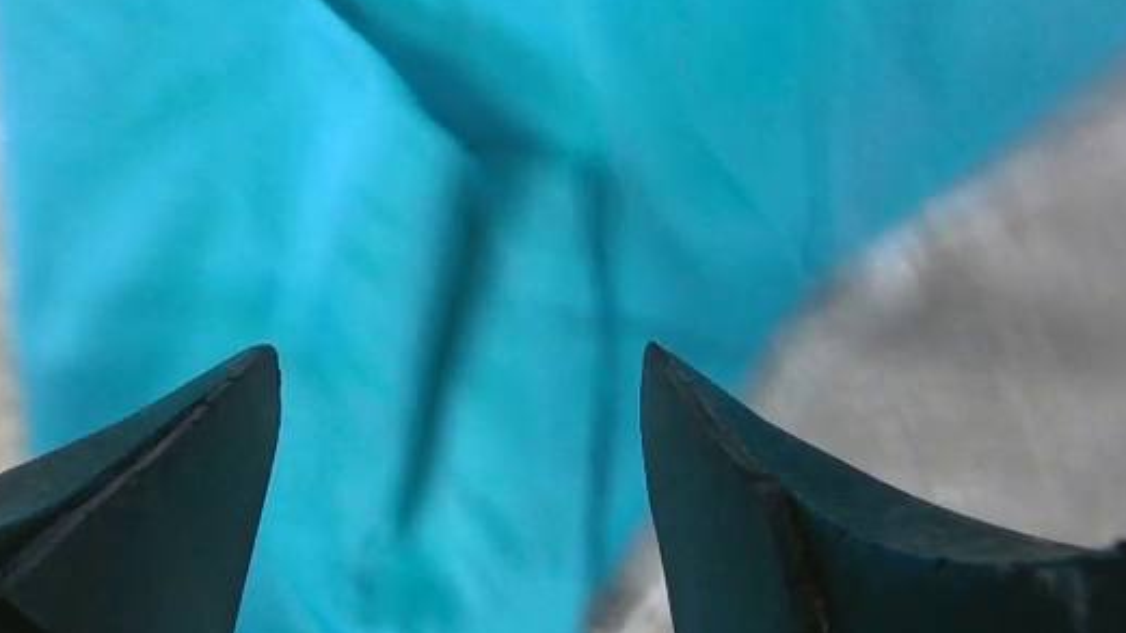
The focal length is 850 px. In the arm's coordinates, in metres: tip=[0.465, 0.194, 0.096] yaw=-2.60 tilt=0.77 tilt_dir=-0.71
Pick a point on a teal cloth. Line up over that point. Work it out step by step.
Teal cloth: at (465, 81)
Where the gripper would land: (557, 289)
Offset right in the picture ≈ -0.025 m
Offset up in the picture ≈ 0.054 m
Picture right, in the arm's axes = (cos(yaw), sin(yaw)) = (cos(-2.60), sin(-2.60)) = (-0.857, -0.516)
Picture up, in the arm's axes = (-sin(yaw), cos(yaw)) = (0.516, -0.857)
Move = offset right × picture right + offset up × picture up = -0.025 × (-0.857, -0.516) + 0.054 × (0.516, -0.857) = (0.049, -0.033) m
Target = tip + move = (0.465, 0.194) + (0.049, -0.033) = (0.514, 0.161) m
Length of the move = √(0.049² + (-0.033)²) = 0.059 m
Lined up before the move (within 0.02 m)? 0.059 ≥ 0.02, so no
